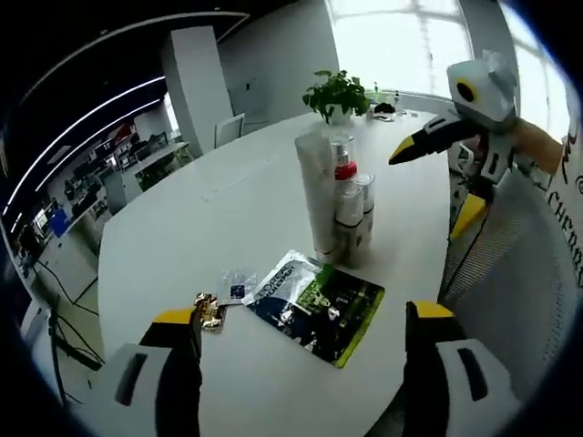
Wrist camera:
Euclidean the potted plant at x=337, y=91–the point at x=307, y=94 (cm):
18.9
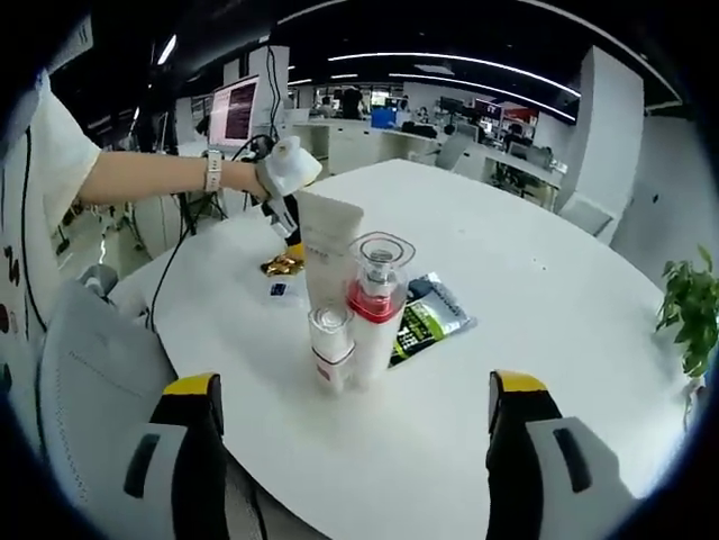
Euclidean the red collar at x=376, y=304–the point at x=363, y=458 (cm):
15.6
